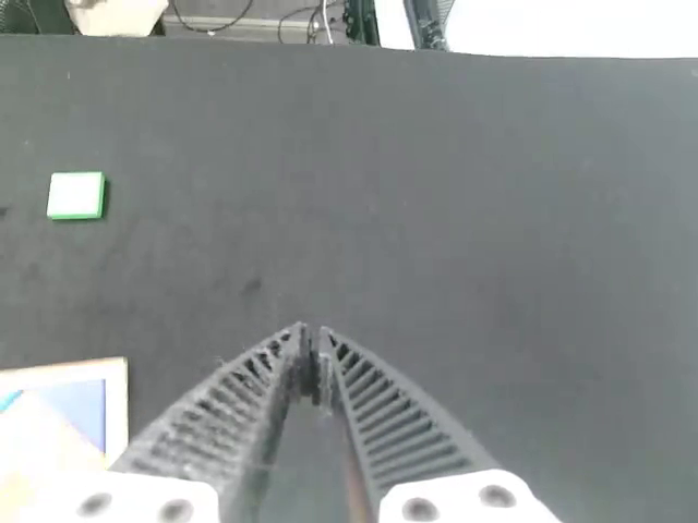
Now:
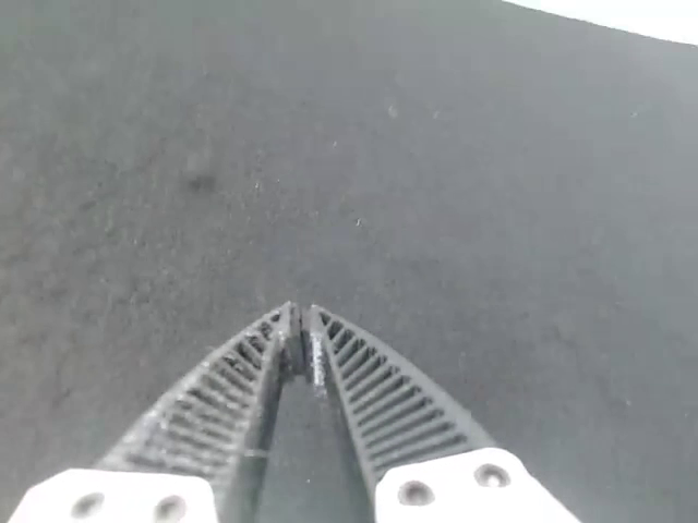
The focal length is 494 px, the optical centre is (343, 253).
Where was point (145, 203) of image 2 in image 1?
[218, 271]
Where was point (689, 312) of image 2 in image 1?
[568, 290]
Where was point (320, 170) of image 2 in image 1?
[315, 227]
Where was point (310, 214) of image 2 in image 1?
[311, 261]
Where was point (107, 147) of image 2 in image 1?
[192, 238]
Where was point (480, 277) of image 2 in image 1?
[417, 287]
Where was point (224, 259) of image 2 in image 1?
[264, 300]
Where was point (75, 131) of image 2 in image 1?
[173, 230]
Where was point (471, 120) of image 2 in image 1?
[424, 159]
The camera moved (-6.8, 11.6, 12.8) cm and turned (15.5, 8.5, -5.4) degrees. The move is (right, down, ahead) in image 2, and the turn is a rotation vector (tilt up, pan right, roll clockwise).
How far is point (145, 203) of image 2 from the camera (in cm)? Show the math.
Match in image 1: (218, 271)
Lens distortion: small
Without the rotation = (218, 271) rotated by (-15.5, -8.5, 5.4) degrees = (120, 397)
Disparity in y = 397 - 203 = 194 px
Pixels from centre = 397 - 253 = 144 px
Depth = (focal length * move down - pixels from centre * move ahead) / disparity = (494 * 11.6 - 144 * 12.8) / 194 = (5730.4 - 1843.2) / 194 = 3887.2 / 194 = 20.0 cm
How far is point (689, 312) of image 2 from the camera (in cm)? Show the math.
Match in image 1: (568, 290)
Lens distortion: small
Without the rotation = (568, 290) rotated by (-15.5, -8.5, 5.4) degrees = (485, 443)
Disparity in x = 485 - 689 = -204 px
Pixels from centre = 485 - 343 = 142 px
Depth = (focal length * move right - pixels from centre * move ahead) / disparity = (494 * (-6.8) - 142 * 12.8) / (-204) = (-3359.2 - 1817.6) / (-204) = -5176.8 / (-204) = 25.4 cm
